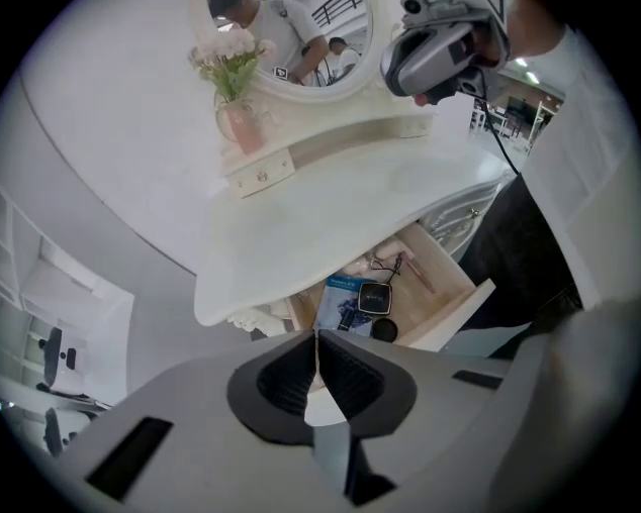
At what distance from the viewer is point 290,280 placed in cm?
22.4

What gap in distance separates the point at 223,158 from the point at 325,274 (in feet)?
1.500

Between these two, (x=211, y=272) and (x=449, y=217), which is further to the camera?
(x=449, y=217)

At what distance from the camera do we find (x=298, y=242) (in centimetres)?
25.8

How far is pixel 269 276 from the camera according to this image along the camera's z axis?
0.772 feet

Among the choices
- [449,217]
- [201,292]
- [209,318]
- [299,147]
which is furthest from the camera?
[299,147]

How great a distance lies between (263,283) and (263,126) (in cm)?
43.4

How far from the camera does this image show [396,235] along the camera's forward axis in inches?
14.35

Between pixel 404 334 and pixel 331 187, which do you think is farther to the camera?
pixel 331 187

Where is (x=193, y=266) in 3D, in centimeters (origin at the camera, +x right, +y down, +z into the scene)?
(-63.9, 4.9, 63.8)

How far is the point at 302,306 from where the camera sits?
0.333 metres

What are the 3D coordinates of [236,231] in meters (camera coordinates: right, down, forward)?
(-0.188, -0.055, 0.312)

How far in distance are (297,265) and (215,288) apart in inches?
6.35

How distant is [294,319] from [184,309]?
0.614 meters

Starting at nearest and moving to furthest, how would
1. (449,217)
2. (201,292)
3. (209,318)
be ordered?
1. (209,318)
2. (201,292)
3. (449,217)

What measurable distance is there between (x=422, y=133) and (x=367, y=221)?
489mm

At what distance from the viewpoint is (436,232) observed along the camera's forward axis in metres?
0.346

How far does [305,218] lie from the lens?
0.934 ft

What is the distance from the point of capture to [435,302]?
0.274 metres

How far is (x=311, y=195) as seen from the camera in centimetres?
32.0

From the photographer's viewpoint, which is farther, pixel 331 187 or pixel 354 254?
pixel 331 187

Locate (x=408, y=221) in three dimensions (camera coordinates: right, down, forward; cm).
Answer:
(15.5, -6.1, 24.4)

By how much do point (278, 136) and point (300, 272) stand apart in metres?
0.399
